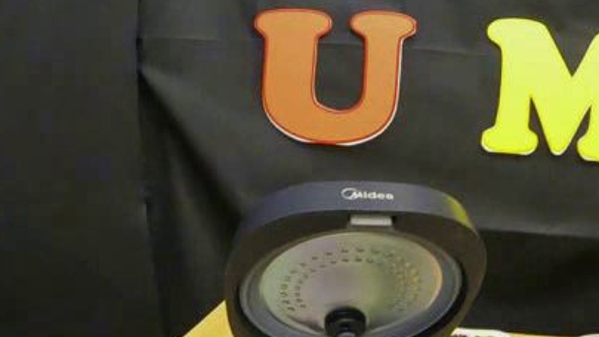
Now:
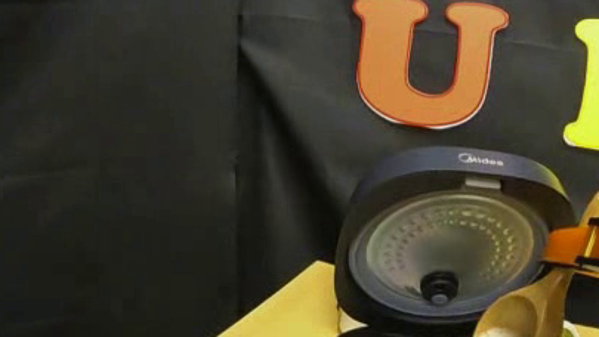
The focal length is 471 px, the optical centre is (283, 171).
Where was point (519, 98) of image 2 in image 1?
[433, 106]
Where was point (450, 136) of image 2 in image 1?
[360, 153]
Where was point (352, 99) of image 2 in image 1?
[259, 120]
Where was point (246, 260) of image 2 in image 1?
[166, 292]
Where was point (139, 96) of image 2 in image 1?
[39, 131]
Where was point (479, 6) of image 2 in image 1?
[386, 14]
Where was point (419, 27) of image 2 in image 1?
[323, 40]
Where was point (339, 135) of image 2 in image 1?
[247, 159]
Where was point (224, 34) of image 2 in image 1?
[123, 61]
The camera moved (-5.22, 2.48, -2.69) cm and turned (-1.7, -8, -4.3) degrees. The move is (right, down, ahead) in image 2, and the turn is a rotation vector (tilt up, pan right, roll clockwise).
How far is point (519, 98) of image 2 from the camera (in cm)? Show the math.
Same point in image 1: (433, 106)
Lens distortion: too large to triangulate
Depth ~ 82.7 cm
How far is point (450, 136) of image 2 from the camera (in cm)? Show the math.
Same point in image 1: (360, 153)
Lens distortion: too large to triangulate
Depth ~ 89.5 cm
